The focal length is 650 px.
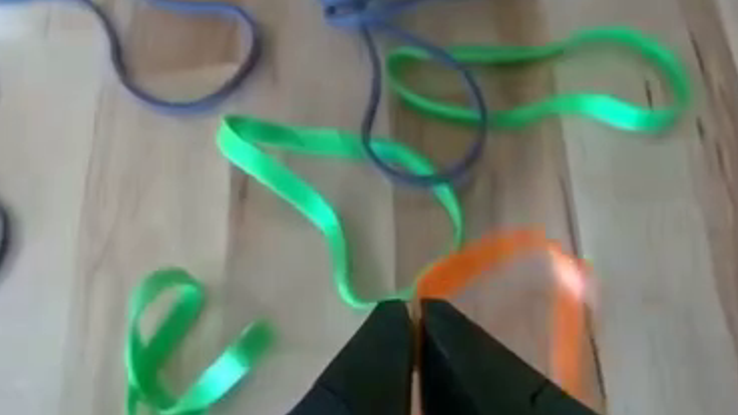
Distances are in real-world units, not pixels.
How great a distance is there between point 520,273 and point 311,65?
3.29 inches

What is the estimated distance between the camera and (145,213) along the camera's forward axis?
0.576 feet

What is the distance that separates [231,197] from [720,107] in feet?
0.41

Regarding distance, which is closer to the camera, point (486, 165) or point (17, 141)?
point (486, 165)

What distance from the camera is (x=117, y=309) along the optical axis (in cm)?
16.6

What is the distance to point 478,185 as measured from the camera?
0.532 feet

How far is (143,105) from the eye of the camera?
19.1 centimetres

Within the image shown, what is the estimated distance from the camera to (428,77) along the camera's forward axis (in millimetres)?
177

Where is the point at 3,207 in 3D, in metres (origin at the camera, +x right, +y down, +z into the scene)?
(-0.106, 0.000, 0.185)

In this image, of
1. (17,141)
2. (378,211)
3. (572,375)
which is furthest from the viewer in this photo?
(17,141)

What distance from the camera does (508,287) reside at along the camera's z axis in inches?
5.93

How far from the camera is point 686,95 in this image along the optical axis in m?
0.16

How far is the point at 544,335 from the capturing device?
0.14 m

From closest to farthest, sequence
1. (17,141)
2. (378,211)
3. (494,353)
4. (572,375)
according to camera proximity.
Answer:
(494,353), (572,375), (378,211), (17,141)

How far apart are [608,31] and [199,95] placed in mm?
114

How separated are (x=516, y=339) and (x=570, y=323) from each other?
0.041 ft

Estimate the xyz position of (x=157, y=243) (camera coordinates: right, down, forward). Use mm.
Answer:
(-56, 10, 171)

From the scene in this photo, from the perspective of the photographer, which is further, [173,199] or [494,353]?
[173,199]

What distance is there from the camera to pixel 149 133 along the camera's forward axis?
18.6cm

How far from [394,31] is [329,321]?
0.08 m

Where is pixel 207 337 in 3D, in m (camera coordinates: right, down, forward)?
(-0.040, 0.032, 0.158)

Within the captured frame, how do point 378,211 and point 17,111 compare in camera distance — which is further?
point 17,111
